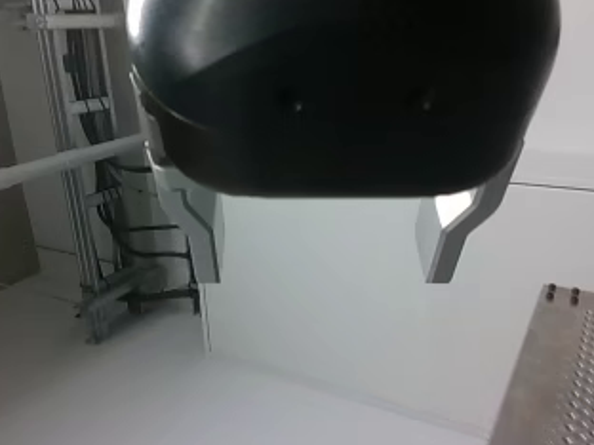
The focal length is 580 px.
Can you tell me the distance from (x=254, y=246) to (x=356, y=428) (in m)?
0.57

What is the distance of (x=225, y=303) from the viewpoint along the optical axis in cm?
178.7

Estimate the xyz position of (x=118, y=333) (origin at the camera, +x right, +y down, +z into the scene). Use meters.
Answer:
(-0.635, 0.397, 2.038)

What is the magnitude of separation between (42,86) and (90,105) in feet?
1.07

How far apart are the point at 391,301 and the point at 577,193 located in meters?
0.52

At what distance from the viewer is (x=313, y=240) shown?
1.56m

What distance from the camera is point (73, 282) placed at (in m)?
2.38

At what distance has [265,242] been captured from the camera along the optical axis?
163.6 centimetres

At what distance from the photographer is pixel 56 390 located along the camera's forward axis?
171.0cm

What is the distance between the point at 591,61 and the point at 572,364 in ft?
3.05

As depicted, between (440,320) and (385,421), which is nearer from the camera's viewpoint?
(440,320)

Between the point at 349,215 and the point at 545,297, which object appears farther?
the point at 349,215

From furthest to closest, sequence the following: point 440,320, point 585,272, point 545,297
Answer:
point 440,320, point 585,272, point 545,297

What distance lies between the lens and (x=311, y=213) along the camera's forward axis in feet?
5.03

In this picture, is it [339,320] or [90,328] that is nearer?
[339,320]

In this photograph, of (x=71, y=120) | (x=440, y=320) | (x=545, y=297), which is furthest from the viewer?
(x=71, y=120)

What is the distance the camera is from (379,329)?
1556 millimetres

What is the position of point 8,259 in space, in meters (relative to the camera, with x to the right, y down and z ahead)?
(-1.220, 0.157, 2.420)

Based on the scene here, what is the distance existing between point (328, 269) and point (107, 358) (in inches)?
33.05

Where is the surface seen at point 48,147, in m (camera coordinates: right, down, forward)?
(-0.931, -0.282, 2.158)

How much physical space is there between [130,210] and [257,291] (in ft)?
2.07

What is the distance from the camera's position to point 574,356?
0.66m

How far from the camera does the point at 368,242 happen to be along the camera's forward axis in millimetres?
1482
